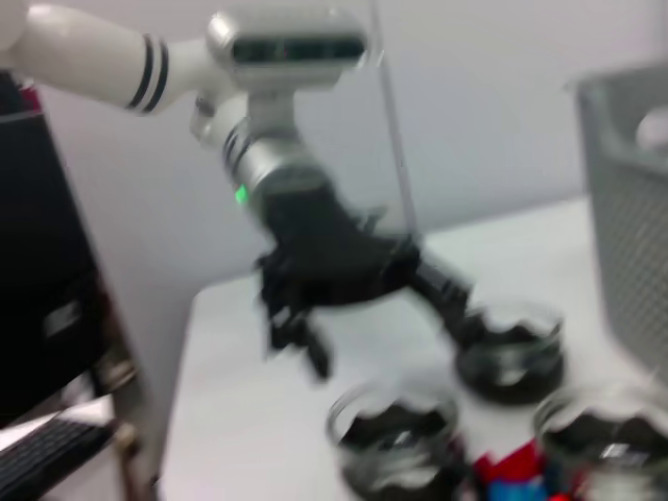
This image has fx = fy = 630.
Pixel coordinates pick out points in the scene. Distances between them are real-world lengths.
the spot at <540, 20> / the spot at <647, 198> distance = 0.51m
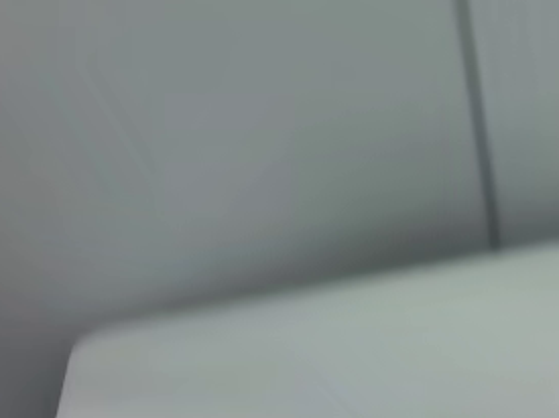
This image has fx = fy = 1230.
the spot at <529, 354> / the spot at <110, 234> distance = 0.35m
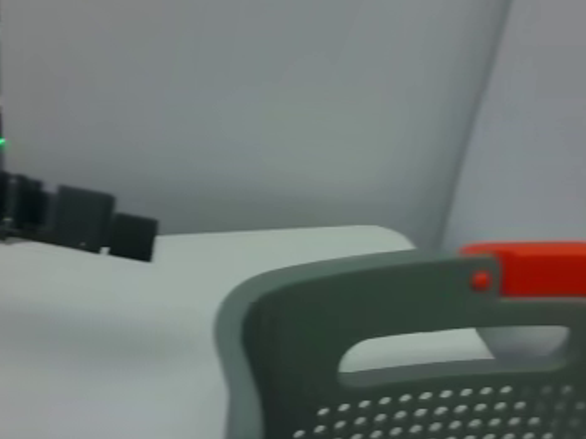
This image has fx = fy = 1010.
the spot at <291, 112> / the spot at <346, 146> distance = 0.06m
